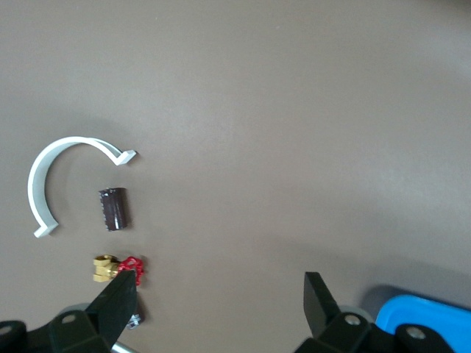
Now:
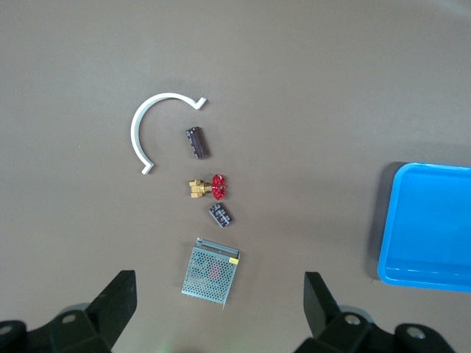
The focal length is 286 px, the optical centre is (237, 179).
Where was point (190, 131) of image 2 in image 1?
[106, 193]
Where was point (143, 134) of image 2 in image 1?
[51, 183]
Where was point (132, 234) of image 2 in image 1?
[15, 309]
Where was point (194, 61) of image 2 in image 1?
[129, 100]
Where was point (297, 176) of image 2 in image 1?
[244, 276]
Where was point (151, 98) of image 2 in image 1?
[62, 140]
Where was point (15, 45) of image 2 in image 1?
out of view
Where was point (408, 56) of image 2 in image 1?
[422, 141]
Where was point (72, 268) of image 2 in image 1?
out of view
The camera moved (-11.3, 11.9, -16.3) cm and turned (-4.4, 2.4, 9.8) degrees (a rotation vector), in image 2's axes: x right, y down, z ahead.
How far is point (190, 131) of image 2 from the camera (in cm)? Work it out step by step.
Match in image 1: (106, 193)
Lens distortion: small
Corrected for the turn = (106, 193) rotated by (4.4, -2.4, -9.8) degrees = (94, 195)
Disparity in x = 94 − 190 = -96 px
Pixels from centre = 94 − 237 = -143 px
Depth = (focal length × move right − pixels from centre × move ahead) / disparity = (286 × (-11.3) − (-143) × (-16.3)) / (-96) = (-3231.8 − 2330.9) / (-96) = -5562.7 / (-96) = 57.9 cm
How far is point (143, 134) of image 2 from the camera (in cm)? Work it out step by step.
Match in image 1: (51, 183)
Lens distortion: small
Corrected for the turn = (51, 183) rotated by (4.4, -2.4, -9.8) degrees = (36, 194)
Disparity in x = 36 − 143 = -107 px
Pixels from centre = 36 − 237 = -201 px
Depth = (focal length × move right − pixels from centre × move ahead) / disparity = (286 × (-11.3) − (-201) × (-16.3)) / (-107) = (-3231.8 − 3276.3) / (-107) = -6508.1 / (-107) = 60.8 cm
